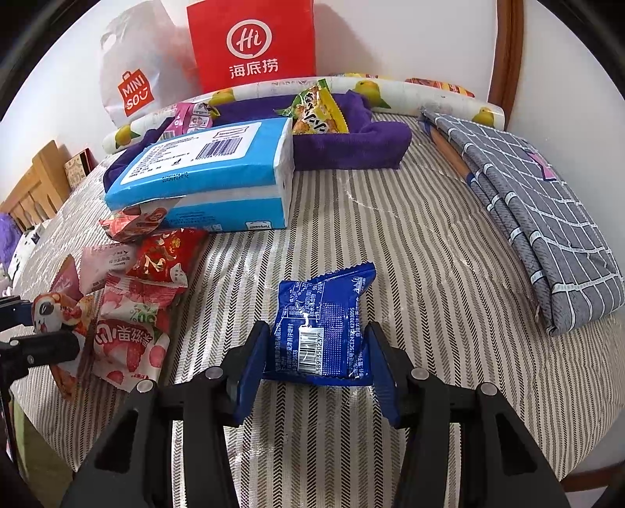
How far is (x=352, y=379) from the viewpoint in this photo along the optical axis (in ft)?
0.329

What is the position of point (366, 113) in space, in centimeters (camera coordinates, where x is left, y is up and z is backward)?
(-6.1, 19.1, -25.5)

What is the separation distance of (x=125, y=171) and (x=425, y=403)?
0.836ft

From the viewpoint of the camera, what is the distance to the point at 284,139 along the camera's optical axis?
0.485 ft

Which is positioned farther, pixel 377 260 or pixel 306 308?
pixel 377 260

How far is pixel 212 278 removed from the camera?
0.486ft

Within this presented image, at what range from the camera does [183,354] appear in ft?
0.381

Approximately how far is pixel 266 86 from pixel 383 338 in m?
0.408

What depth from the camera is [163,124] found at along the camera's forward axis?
30.2 cm

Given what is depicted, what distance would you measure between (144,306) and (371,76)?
0.541 meters

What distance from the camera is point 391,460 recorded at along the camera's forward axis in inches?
3.27

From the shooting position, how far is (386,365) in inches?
3.27

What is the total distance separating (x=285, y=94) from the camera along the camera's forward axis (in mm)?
322

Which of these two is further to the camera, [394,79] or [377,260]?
[394,79]

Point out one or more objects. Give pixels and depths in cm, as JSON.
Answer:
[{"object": "blue foil snack packet", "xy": [320, 323], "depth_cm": 11.1}]

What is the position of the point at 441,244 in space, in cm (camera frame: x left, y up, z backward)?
(-9.2, 1.6, -16.3)

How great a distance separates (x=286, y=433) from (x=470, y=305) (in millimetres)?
130

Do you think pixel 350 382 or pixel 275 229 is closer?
pixel 350 382
